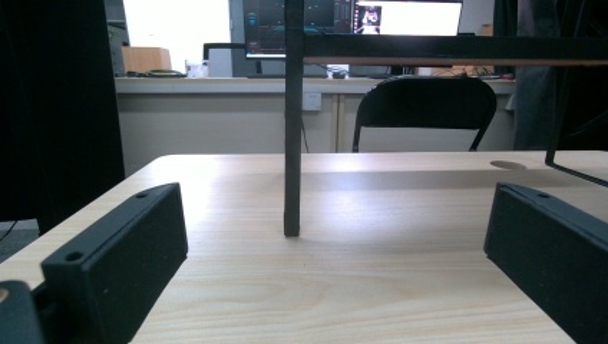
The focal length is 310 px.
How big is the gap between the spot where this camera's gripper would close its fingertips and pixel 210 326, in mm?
97

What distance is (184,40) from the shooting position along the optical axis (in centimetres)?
360.7

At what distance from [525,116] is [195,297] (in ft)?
5.04

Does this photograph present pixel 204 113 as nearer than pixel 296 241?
No

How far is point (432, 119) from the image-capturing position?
959 millimetres

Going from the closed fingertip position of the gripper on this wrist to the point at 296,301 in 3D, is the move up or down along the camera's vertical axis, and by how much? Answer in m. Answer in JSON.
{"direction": "down", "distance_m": 0.063}

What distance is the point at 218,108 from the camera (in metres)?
1.35

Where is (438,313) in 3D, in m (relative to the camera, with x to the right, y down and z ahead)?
(0.071, 0.074, 0.163)

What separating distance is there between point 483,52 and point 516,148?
137.5 cm

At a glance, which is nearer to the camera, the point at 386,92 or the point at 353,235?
the point at 353,235

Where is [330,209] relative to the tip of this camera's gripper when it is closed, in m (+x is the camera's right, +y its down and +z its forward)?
(0.016, 0.028, 0.179)

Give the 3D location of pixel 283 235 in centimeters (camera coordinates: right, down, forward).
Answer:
(-1.6, 5.0, 24.5)

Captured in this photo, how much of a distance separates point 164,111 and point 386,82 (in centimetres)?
95.3

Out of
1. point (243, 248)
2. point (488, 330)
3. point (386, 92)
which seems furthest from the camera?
point (386, 92)

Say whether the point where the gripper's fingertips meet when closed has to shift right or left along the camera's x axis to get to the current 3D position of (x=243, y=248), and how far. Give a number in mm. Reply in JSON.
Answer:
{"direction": "left", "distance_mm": 53}

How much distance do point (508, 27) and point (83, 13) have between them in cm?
215.9

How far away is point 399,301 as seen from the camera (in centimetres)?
17.1

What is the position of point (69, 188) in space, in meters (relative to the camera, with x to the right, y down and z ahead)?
(-0.856, 0.059, 1.132)

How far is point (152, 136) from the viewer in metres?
1.37

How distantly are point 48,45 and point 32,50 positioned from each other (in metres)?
0.05

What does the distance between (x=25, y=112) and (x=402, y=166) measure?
123.9cm

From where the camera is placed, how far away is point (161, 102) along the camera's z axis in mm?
1335

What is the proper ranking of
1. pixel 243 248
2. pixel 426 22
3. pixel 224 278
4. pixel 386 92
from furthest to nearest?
pixel 426 22 > pixel 386 92 > pixel 243 248 > pixel 224 278

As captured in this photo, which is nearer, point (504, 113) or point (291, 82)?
point (291, 82)

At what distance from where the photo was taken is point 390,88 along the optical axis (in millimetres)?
904

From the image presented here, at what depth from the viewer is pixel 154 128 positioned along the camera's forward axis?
136.4 centimetres

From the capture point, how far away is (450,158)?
49.3cm
